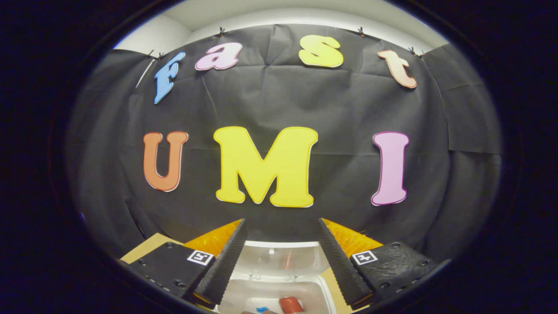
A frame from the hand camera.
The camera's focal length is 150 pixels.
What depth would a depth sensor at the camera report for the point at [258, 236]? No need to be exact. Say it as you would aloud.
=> forty-seven centimetres
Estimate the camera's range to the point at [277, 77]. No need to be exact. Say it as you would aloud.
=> forty-seven centimetres
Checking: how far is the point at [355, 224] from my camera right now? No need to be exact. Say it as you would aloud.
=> forty-three centimetres
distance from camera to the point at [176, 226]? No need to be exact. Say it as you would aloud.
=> forty-eight centimetres
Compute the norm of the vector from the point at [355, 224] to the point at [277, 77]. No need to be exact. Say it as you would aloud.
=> sixty-nine centimetres
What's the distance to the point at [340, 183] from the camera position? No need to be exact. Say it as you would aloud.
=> forty-four centimetres
